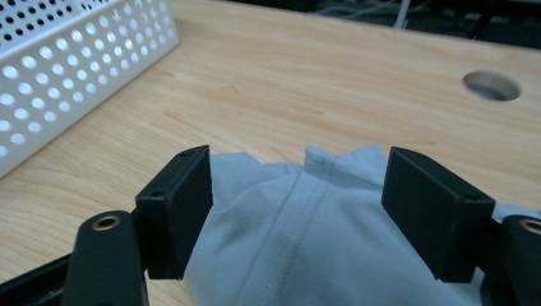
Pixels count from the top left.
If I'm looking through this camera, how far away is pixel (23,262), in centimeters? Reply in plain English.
Pixel (23,262) has a depth from the camera of 18.5 centimeters.
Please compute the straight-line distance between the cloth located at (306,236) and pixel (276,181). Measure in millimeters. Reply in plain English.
The Euclidean distance from the cloth located at (306,236) to pixel (276,181) measures 40 millimeters.
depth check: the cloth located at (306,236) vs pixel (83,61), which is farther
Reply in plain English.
Seen from the camera, of the cloth located at (306,236) and pixel (83,61) the further one is pixel (83,61).
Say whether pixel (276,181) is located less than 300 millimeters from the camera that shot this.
yes
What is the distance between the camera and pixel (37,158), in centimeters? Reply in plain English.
The camera is separated from pixel (37,158) by 24.5 centimeters.
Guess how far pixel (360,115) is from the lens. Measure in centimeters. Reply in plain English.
The z-distance from the camera to pixel (360,115) is 25.8 centimeters.
